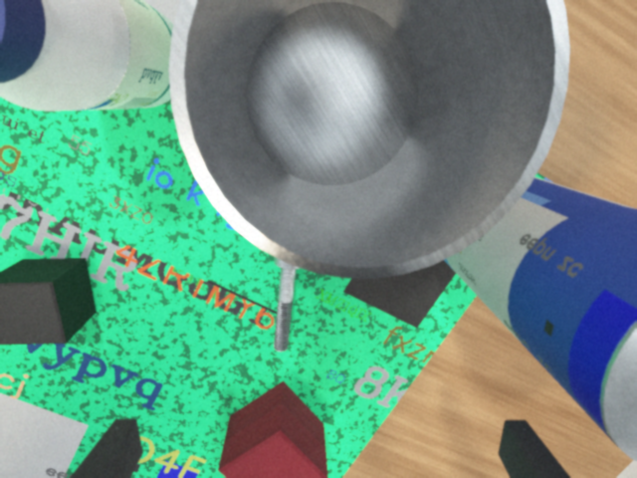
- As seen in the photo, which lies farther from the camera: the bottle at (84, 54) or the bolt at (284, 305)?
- the bolt
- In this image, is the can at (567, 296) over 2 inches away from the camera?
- yes
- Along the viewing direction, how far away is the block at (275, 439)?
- 7.8 inches
